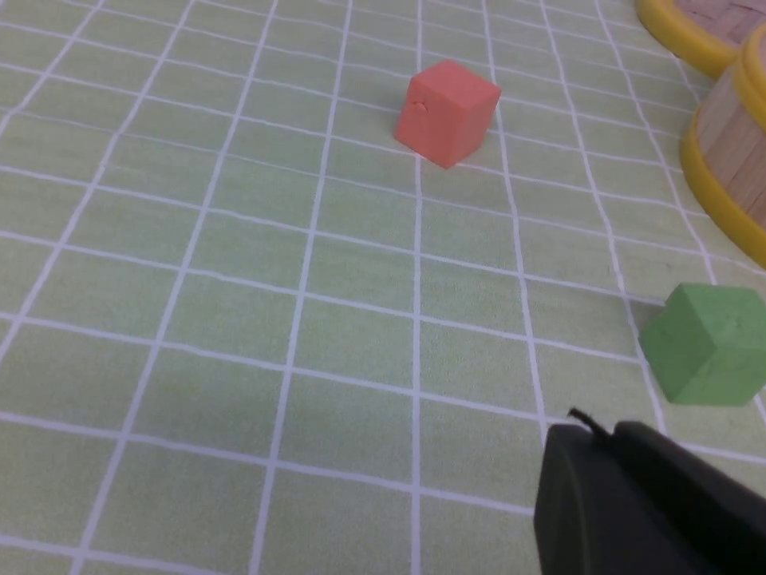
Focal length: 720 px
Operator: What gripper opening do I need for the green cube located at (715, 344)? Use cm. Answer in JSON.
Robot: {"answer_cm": 5.4}
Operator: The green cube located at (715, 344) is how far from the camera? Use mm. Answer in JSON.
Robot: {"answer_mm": 264}
